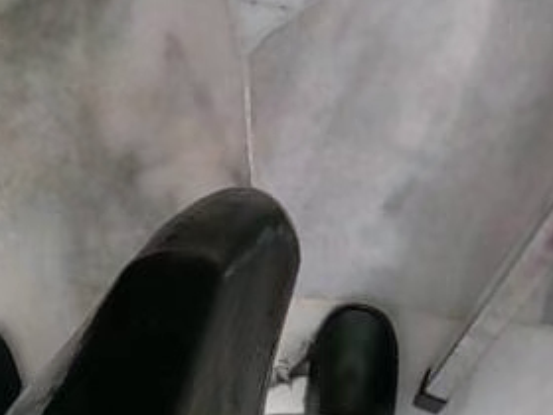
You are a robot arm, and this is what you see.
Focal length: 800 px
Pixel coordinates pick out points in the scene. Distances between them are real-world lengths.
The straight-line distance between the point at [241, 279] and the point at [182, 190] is 58.3 centimetres.
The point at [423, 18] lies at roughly 61.5 centimetres from the camera.
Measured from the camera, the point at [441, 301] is 62.4 centimetres away.
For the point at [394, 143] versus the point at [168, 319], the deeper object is the point at [394, 143].
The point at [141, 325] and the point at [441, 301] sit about 57.7 centimetres from each other.
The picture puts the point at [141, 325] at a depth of 6.9 centimetres.
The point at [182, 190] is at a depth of 65.7 centimetres.
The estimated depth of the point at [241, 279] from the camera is 7.9 centimetres.
